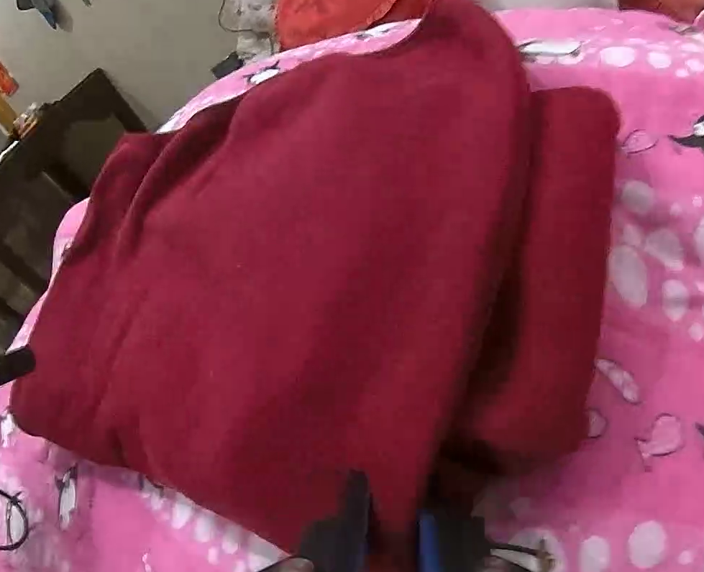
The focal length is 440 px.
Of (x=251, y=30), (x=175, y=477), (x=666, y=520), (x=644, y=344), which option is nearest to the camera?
(x=666, y=520)

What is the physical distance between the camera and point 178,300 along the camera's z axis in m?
0.214

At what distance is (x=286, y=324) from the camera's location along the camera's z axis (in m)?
0.146

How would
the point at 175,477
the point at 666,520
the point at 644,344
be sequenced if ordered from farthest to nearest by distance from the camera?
the point at 175,477 > the point at 644,344 > the point at 666,520

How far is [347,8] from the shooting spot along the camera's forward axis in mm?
579

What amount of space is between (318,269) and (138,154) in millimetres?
262

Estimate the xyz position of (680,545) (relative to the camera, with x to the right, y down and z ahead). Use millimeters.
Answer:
(99, 74, 88)

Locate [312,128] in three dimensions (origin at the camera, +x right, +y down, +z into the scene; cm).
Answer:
(-2.0, -7.6, 20.1)

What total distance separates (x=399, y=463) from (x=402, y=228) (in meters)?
0.074

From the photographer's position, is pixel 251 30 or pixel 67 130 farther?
pixel 67 130

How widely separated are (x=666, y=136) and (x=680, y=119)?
0.044 feet

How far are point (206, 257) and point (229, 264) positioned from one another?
1.01 inches

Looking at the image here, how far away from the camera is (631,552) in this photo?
9.2 centimetres

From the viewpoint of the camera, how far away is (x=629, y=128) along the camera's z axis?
16.3 centimetres

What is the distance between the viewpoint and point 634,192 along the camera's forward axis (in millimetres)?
150

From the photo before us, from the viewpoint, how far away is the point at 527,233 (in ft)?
0.412

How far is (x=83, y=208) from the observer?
0.511 metres

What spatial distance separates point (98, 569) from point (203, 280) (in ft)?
0.596

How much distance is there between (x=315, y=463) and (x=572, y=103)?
15.6 cm

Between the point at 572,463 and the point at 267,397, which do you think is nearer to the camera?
the point at 572,463

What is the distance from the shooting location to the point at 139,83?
60.55 inches

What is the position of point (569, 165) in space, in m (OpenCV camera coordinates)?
(0.071, -0.043, 0.132)

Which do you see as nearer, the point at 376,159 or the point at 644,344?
the point at 644,344
